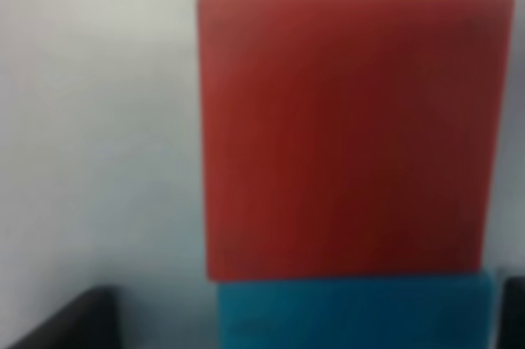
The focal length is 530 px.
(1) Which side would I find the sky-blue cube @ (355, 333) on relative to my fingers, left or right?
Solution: right
